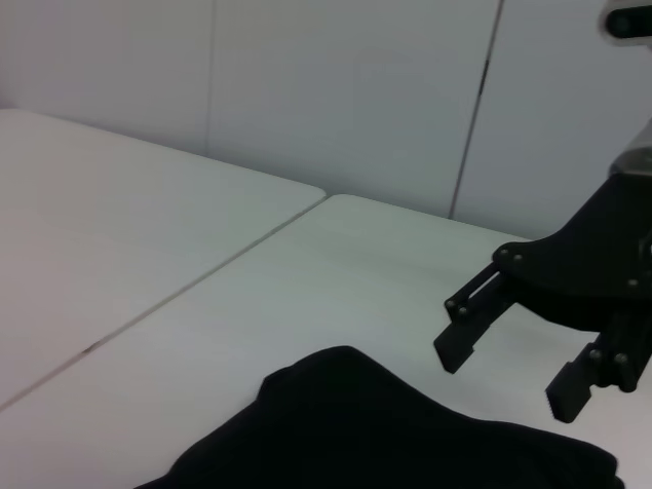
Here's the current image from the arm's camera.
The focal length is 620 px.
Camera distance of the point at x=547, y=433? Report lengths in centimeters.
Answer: 41.2 centimeters
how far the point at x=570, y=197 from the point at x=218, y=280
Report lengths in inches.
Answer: 18.0 inches
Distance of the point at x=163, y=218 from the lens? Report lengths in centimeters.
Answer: 69.8 centimeters
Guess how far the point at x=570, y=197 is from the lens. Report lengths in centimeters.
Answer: 78.2 centimeters
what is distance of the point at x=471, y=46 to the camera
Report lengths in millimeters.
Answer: 765 millimeters
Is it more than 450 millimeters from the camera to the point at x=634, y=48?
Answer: yes
